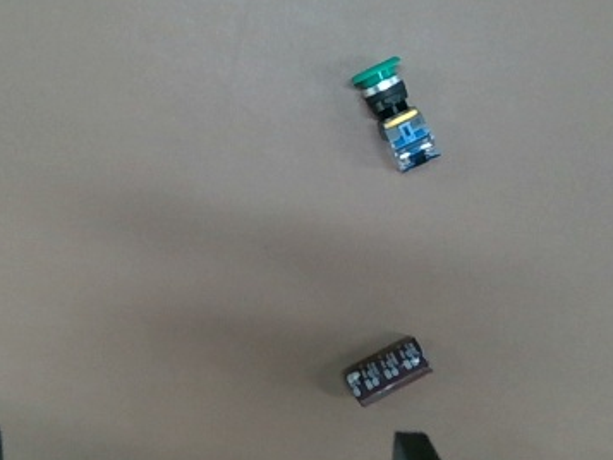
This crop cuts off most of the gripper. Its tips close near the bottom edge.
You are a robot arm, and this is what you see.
how far do I still have to push forward to be even with the green cap at (383, 71)
Answer: around 32.0 centimeters
how much left or right till im lined up with the green cap at (383, 71)
Answer: right: 11.0 centimeters
